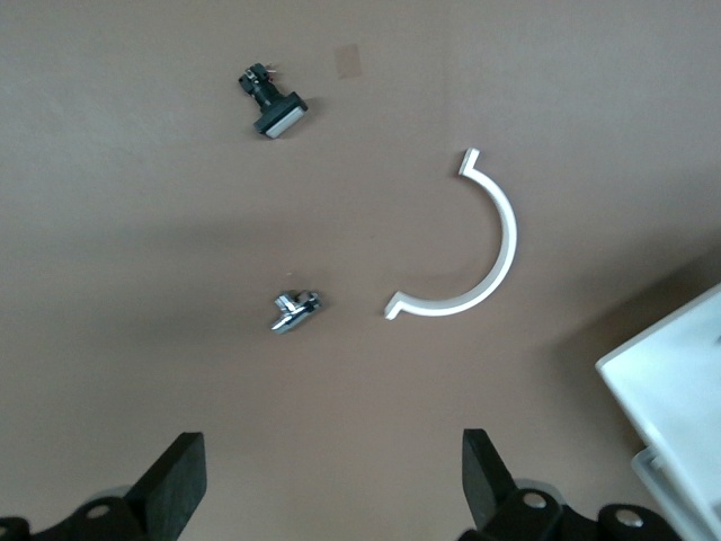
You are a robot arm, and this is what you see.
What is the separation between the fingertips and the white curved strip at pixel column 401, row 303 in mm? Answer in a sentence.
The distance separating the white curved strip at pixel column 401, row 303 from the fingertips is 318 millimetres.

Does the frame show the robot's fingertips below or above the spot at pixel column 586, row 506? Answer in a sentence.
The robot's fingertips appear above the spot at pixel column 586, row 506 in the frame.

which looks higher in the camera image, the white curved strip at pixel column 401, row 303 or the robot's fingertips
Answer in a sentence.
In the camera image, the white curved strip at pixel column 401, row 303 appears higher than the robot's fingertips.

